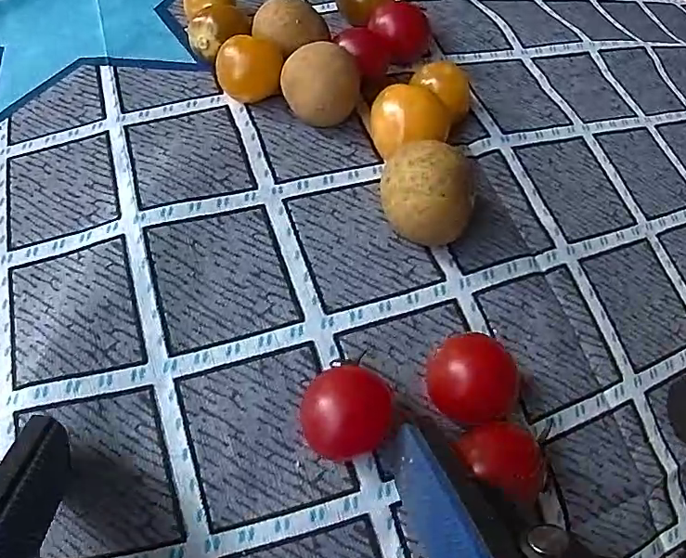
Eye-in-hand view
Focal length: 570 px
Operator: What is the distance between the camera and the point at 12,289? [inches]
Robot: approx. 5.2 inches
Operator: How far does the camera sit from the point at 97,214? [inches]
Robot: approx. 5.8 inches
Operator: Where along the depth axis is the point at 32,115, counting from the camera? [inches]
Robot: approx. 6.5 inches
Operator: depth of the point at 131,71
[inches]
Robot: approx. 7.1 inches
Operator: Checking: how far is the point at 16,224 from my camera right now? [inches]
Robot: approx. 5.6 inches
